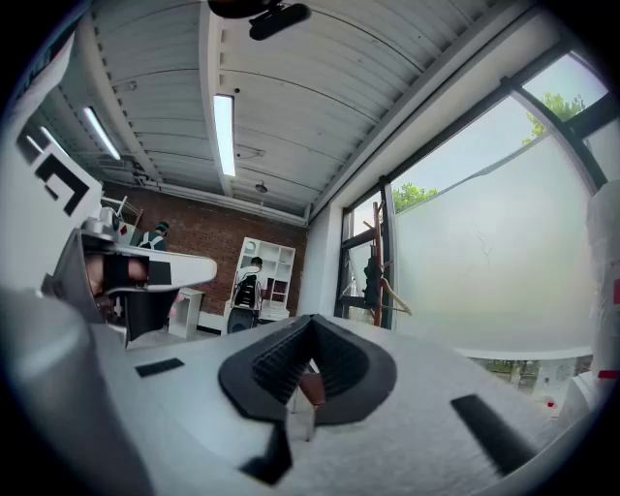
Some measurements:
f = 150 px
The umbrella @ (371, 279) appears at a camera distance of 26.1 in.
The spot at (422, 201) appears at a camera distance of 43.0 in.
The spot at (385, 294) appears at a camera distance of 47.5 in.
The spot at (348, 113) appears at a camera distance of 46.0 in.
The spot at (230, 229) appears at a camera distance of 104.5 in.
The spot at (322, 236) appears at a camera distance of 93.0 in.
